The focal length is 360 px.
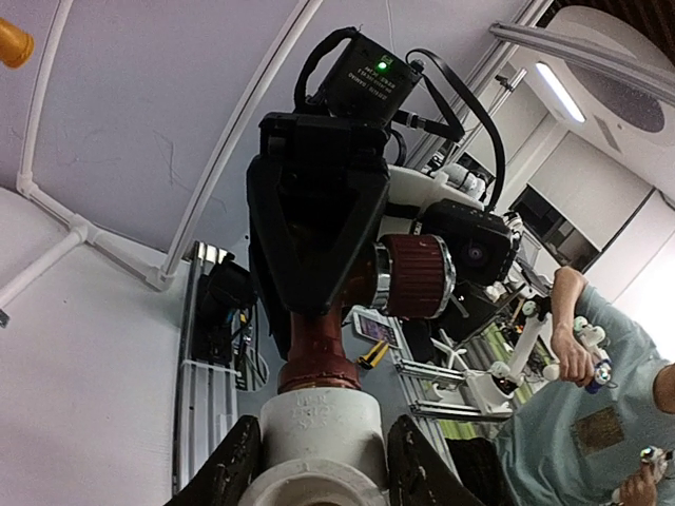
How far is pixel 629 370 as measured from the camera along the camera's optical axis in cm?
63.3

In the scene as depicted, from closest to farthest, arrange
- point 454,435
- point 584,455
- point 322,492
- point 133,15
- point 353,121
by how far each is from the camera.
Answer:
1. point 322,492
2. point 353,121
3. point 133,15
4. point 584,455
5. point 454,435

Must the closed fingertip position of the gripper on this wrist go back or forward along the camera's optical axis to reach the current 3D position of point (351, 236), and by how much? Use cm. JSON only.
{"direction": "forward", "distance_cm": 4.4}

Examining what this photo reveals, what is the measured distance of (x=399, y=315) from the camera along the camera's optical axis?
149mm

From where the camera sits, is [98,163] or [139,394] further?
[98,163]

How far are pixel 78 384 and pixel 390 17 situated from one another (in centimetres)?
75.0

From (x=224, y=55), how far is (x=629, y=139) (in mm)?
4407

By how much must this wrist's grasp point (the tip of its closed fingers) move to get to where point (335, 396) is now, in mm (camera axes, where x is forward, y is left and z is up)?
(1, -2, 10)

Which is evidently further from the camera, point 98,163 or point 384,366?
point 384,366

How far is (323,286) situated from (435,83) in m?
0.607

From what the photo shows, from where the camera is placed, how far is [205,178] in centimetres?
50.0

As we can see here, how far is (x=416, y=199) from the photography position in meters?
0.193

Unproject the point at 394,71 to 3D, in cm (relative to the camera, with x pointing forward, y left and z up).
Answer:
(21.0, -4.3, 11.3)

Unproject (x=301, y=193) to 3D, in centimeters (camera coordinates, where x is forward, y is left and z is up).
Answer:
(15.9, 1.2, 2.4)

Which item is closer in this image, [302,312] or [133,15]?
[302,312]

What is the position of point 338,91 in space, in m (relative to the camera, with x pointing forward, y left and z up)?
(0.221, -0.006, 0.102)

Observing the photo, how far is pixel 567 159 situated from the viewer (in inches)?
172.38

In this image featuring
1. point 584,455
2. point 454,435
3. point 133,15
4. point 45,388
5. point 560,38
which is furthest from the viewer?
point 454,435

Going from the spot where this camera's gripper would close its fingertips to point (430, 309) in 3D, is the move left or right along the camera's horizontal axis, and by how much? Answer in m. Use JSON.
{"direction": "right", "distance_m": 0.042}

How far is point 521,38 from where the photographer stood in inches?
19.19

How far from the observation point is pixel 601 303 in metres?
0.746

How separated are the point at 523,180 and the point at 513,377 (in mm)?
5137

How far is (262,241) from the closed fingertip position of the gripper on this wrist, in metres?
0.073

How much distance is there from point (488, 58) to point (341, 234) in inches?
25.52

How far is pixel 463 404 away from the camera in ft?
2.831

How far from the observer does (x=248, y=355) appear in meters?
0.614

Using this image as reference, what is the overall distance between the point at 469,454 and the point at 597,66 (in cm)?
95.2
